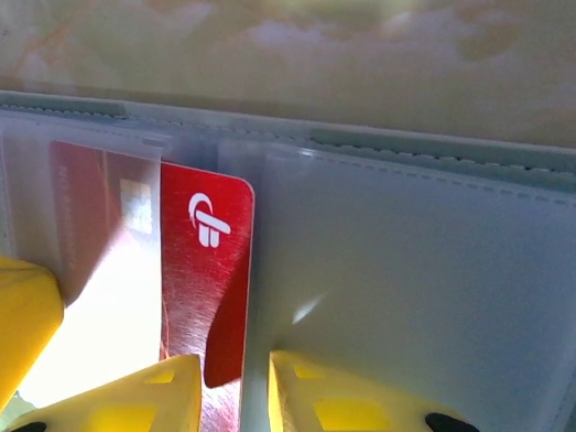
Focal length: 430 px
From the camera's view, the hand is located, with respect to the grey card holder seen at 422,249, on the left.
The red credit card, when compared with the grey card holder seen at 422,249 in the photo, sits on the left.
